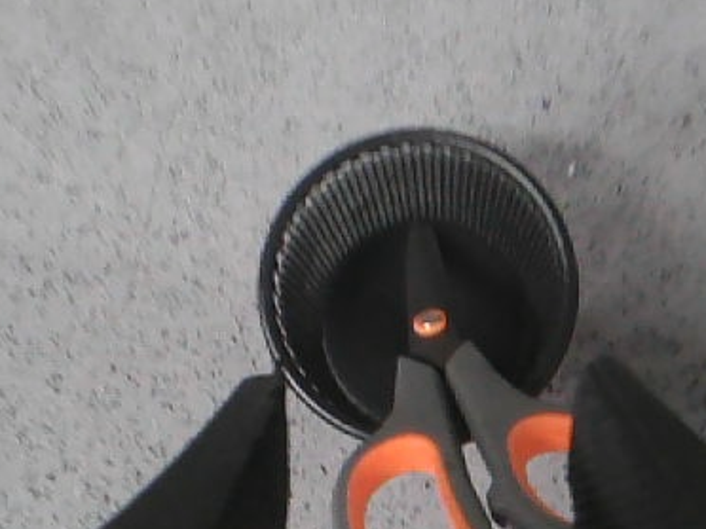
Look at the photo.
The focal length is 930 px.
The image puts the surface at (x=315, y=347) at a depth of 32.5 centimetres.
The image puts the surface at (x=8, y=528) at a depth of 35.1 centimetres.
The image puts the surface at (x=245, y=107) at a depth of 37.7 centimetres.
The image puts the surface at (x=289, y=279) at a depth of 28.2 centimetres.
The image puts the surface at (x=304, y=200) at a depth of 27.2 centimetres.
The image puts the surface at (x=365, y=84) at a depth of 37.4 centimetres.
